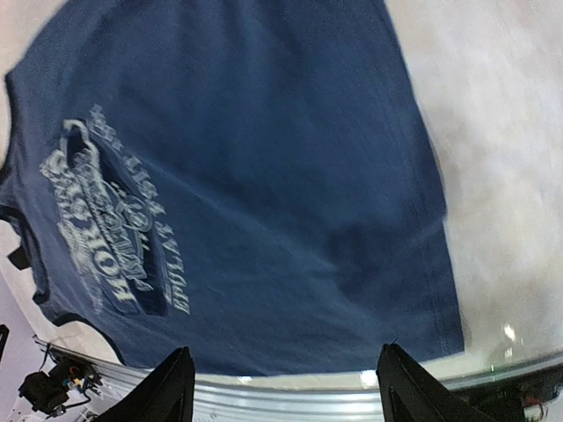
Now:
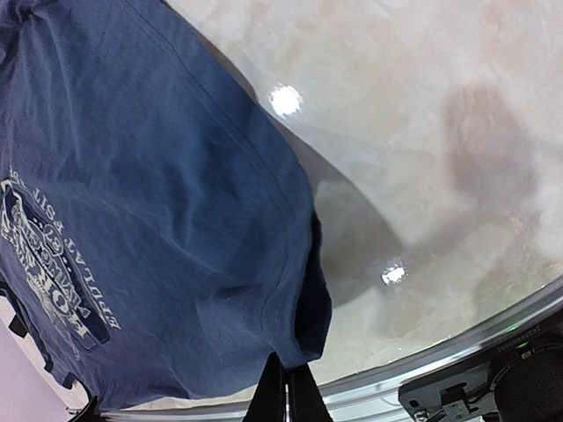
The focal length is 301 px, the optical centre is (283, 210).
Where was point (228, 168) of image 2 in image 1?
[412, 258]
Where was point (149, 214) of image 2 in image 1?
[324, 259]
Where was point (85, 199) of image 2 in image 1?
[243, 213]
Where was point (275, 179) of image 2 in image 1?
[436, 275]
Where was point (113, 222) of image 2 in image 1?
[267, 245]
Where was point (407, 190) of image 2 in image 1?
[495, 303]
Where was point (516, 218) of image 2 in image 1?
[532, 331]
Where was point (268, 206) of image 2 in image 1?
[422, 287]
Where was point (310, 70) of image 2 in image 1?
[492, 223]
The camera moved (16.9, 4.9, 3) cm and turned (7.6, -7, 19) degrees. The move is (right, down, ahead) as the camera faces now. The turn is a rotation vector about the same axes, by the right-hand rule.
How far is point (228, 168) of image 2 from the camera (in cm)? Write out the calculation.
In image 1: (412, 258)
Lens distortion: too large to triangulate
Depth by eye ≈ 17.0 cm
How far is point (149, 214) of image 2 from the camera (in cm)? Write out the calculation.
In image 1: (324, 259)
Lens distortion: too large to triangulate
Depth by eye ≈ 19.3 cm
